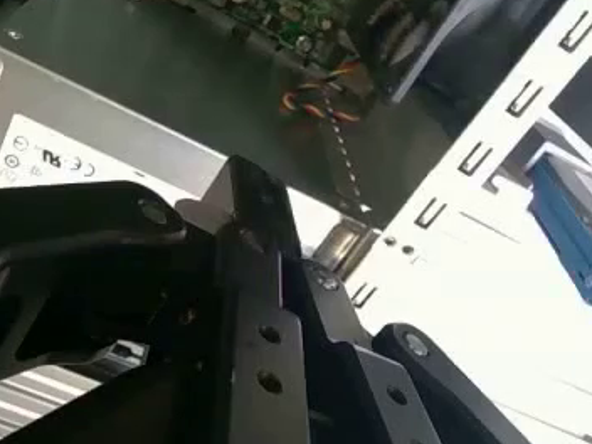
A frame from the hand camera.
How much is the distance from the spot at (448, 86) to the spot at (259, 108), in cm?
9
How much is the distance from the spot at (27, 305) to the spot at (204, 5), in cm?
27
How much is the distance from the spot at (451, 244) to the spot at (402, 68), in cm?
24
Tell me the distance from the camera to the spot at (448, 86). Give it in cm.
21
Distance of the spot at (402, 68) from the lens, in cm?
21
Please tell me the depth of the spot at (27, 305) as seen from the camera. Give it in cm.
9
